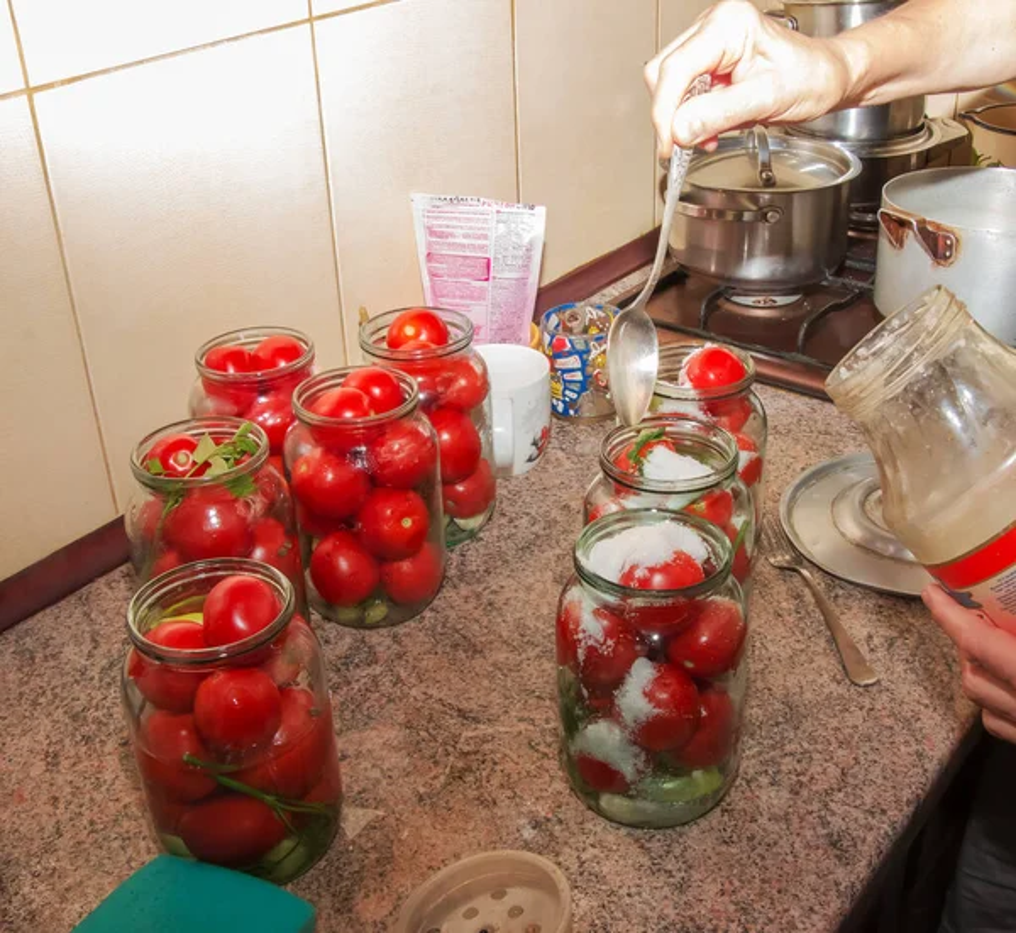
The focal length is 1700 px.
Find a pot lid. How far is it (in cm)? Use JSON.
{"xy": [783, 160], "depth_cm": 165.0}
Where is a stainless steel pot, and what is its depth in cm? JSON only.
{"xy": [766, 214], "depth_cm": 151.7}
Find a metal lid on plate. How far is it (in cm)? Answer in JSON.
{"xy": [849, 527], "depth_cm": 129.6}
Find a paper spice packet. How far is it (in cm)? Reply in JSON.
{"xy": [481, 261], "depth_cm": 143.0}
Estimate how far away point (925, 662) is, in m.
1.18
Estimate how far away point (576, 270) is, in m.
1.63
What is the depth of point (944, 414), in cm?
107.9
